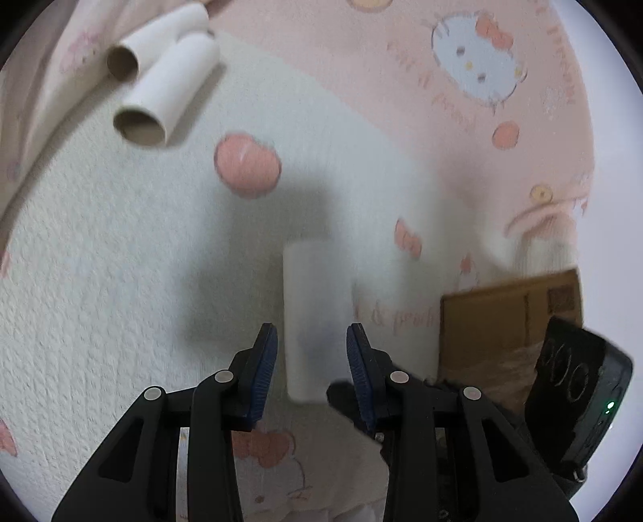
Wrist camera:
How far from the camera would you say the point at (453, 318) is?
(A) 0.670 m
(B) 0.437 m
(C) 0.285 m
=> C
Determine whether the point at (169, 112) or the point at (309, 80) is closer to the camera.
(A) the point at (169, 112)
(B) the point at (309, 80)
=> A
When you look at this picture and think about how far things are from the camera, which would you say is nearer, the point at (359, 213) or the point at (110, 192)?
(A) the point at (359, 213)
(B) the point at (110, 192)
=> B
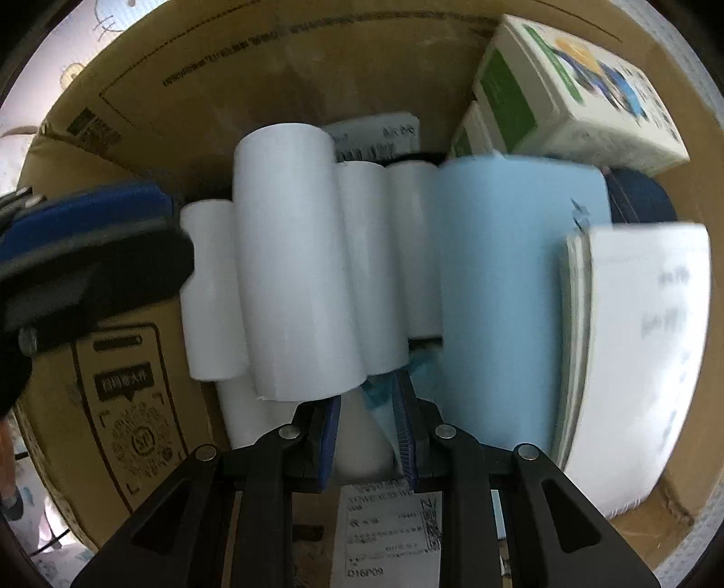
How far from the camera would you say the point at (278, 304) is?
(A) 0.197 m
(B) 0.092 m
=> B
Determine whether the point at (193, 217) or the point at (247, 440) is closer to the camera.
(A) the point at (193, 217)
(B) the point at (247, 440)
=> A
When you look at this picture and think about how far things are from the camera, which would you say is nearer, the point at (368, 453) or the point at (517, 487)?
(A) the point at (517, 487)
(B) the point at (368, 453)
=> A
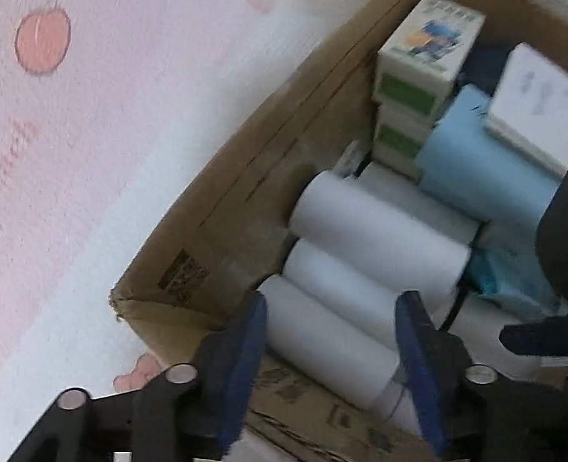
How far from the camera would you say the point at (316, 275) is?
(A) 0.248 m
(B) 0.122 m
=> A
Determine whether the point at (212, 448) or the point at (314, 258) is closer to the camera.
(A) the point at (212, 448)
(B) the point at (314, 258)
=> A
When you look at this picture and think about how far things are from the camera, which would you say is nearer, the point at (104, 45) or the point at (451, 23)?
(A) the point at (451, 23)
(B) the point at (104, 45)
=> A
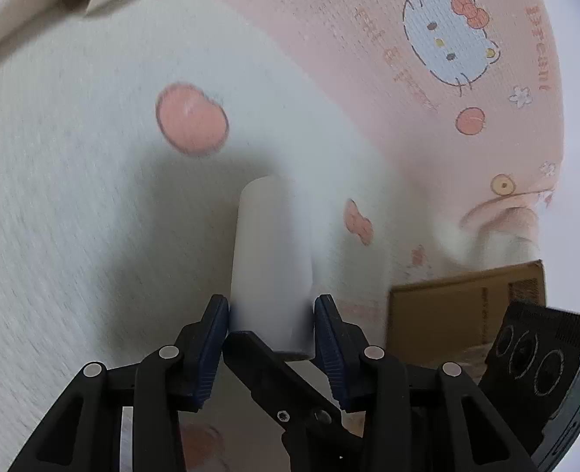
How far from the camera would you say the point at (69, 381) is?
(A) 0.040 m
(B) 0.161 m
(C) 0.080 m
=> C
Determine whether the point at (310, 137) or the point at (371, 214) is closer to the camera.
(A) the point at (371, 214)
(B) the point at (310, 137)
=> B
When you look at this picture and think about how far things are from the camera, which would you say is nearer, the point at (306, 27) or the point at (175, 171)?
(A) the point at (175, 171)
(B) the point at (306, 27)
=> A
